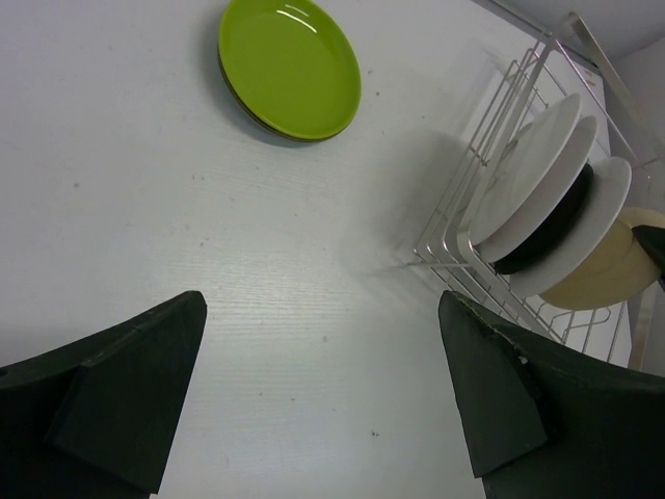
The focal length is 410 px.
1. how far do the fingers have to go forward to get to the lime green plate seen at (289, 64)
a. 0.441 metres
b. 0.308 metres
b
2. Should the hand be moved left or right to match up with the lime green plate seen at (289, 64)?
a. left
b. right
a
